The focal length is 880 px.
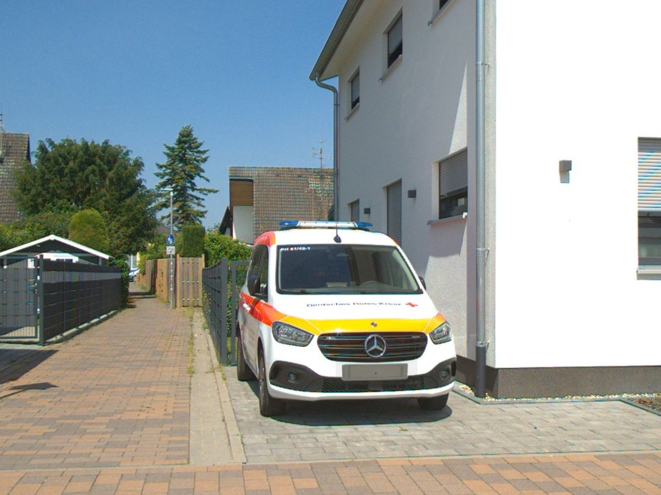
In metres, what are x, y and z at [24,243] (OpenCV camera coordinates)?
(-11.75, -0.15, 34.15)

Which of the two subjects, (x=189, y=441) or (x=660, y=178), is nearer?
(x=189, y=441)

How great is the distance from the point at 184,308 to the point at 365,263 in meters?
22.8

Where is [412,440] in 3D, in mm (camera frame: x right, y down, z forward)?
(683, 1526, 7235)

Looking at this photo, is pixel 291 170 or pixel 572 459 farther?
pixel 291 170

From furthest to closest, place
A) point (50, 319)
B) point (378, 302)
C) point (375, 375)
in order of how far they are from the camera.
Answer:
point (50, 319) > point (378, 302) > point (375, 375)

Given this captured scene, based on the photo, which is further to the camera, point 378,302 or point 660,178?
point 660,178

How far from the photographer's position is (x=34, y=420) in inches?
315

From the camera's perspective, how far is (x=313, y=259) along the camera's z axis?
11174 mm

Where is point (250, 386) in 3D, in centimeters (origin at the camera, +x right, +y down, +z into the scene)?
(-94, 155, 1027)

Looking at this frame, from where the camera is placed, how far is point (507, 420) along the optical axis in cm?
783

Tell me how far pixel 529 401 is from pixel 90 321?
16.1m

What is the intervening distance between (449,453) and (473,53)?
5.17 metres

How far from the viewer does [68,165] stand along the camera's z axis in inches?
1728

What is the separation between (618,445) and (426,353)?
1737mm

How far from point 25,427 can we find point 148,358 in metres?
6.64

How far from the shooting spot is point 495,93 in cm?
933

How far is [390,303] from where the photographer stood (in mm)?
8025

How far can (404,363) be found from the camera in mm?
7690

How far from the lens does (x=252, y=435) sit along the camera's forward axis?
721 cm

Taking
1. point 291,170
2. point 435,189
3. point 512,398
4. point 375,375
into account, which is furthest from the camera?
point 291,170

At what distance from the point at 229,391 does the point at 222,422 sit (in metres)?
1.72

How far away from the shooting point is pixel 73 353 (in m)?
14.8
